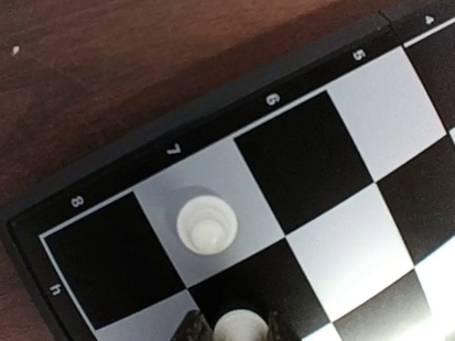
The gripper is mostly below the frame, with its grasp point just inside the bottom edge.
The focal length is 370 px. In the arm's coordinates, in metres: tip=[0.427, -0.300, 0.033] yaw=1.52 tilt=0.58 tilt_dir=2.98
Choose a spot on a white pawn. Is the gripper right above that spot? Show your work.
White pawn: pixel (241, 329)
Spot straight below the gripper: (236, 327)
Offset right in the picture ≈ 0.001 m
Offset up in the picture ≈ 0.000 m
Picture right, in the arm's axes = (cos(yaw), sin(yaw)) = (cos(1.52), sin(1.52)) = (0.051, 0.999)
Picture up, in the arm's axes = (-sin(yaw), cos(yaw)) = (-0.999, 0.051)
Move = offset right × picture right + offset up × picture up = 0.001 × (0.051, 0.999) + 0.000 × (-0.999, 0.051) = (0.000, 0.001) m
Target = tip + move = (0.427, -0.300) + (0.000, 0.001) = (0.427, -0.299) m
Length of the move = √(0.000² + 0.001²) = 0.001 m
Lined up (within 0.02 m)? 0.001 < 0.02, so yes
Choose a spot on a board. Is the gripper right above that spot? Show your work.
Board: pixel (391, 164)
Spot straight below the gripper: (236, 327)
Offset right in the picture ≈ 0.047 m
Offset up in the picture ≈ 0.045 m
Picture right, in the arm's axes = (cos(yaw), sin(yaw)) = (cos(1.52), sin(1.52)) = (0.051, 0.999)
Picture up, in the arm's axes = (-sin(yaw), cos(yaw)) = (-0.999, 0.051)
Move = offset right × picture right + offset up × picture up = 0.047 × (0.051, 0.999) + 0.045 × (-0.999, 0.051) = (-0.043, 0.049) m
Target = tip + move = (0.427, -0.300) + (-0.043, 0.049) = (0.384, -0.251) m
Length of the move = √((-0.043)² + 0.049²) = 0.065 m
Lined up (within 0.02 m)? 0.065 ≥ 0.02, so no
